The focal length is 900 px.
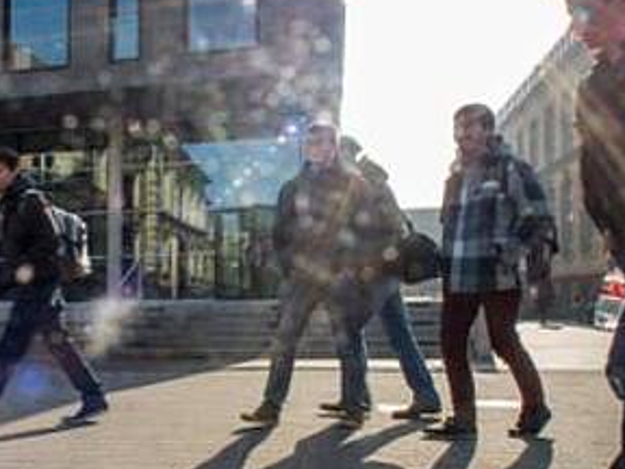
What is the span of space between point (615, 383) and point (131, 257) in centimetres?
1806

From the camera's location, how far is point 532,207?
5368 millimetres

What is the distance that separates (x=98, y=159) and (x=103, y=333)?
24.3 feet

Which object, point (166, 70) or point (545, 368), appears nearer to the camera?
point (545, 368)

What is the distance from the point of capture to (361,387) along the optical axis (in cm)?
611

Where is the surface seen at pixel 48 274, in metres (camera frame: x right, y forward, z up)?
(-1.82, 6.00, -0.28)

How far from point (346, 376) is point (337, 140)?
1573 mm

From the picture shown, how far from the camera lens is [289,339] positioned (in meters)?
5.97

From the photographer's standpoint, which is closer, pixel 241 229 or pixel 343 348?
pixel 343 348

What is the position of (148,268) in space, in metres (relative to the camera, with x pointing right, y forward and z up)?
(-3.89, 20.88, -0.79)

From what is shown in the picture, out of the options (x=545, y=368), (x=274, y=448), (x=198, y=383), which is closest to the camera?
(x=274, y=448)

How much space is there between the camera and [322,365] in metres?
11.1

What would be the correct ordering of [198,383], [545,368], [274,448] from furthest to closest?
[545,368]
[198,383]
[274,448]

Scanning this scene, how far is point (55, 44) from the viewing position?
18.5 meters

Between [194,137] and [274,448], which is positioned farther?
[194,137]

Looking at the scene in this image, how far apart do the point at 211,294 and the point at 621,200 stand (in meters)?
18.0

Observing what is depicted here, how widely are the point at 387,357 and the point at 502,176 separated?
7.36 meters

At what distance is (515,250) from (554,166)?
49.1 m

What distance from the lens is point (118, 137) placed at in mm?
20470

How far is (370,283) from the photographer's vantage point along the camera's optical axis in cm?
607

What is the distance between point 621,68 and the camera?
11.6 feet

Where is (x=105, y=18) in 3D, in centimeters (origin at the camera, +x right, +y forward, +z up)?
(-435, 1828, 454)

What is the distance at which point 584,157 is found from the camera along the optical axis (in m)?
3.72
